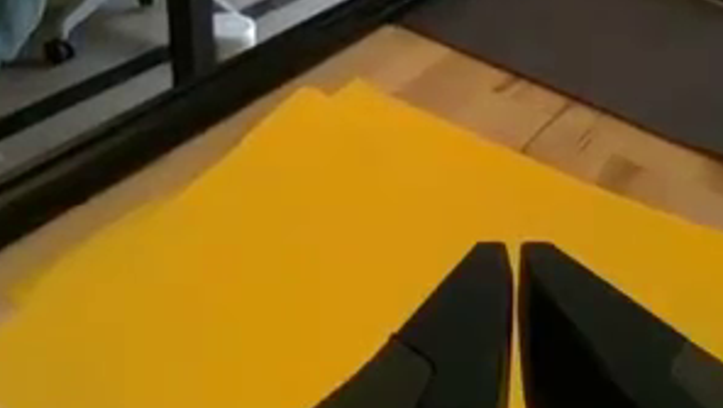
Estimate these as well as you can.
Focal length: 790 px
more distant of pixel [142, 360] / pixel [152, 15]: Pixel [152, 15]
pixel [299, 406] depth: 296 mm
distance camera to pixel [279, 269]: 350 mm
pixel [289, 152] or pixel [563, 50] farther away: Pixel [563, 50]
pixel [79, 186] z distance from camera: 381 mm
